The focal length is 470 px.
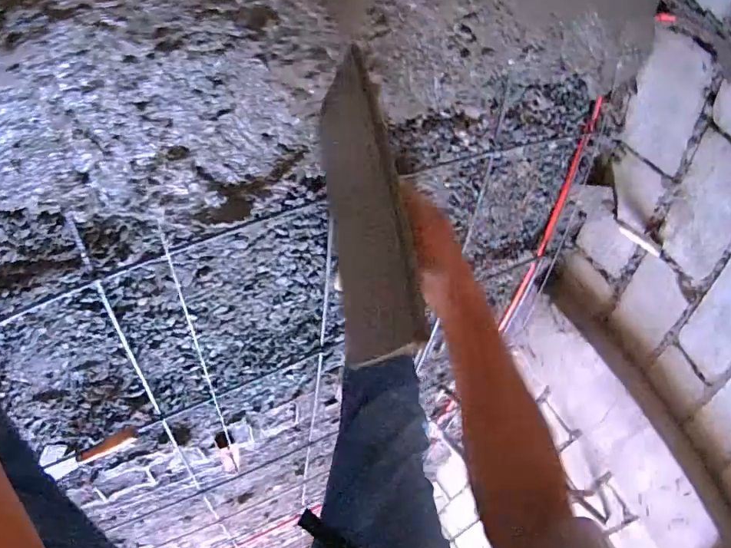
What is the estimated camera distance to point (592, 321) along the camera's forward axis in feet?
4.769

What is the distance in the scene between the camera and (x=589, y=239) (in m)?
1.387

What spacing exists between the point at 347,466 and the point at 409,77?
584 mm

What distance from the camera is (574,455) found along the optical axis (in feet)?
5.290

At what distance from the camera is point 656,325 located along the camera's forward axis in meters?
1.262

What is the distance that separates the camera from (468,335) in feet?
1.386

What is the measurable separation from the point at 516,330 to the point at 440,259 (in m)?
1.314

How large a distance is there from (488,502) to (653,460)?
1264 mm

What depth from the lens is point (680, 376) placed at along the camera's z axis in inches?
48.66

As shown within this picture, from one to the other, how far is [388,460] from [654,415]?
1.281m

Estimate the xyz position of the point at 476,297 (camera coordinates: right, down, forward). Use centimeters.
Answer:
(10.3, 1.9, 42.6)

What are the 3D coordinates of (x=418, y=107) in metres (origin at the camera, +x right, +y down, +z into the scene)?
(0.102, -0.286, 0.783)

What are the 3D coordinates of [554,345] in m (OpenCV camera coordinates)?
(0.678, 0.221, 1.564)

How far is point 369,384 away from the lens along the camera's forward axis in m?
0.738

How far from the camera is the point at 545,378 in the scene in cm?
173.4

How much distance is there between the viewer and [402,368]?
2.541 feet
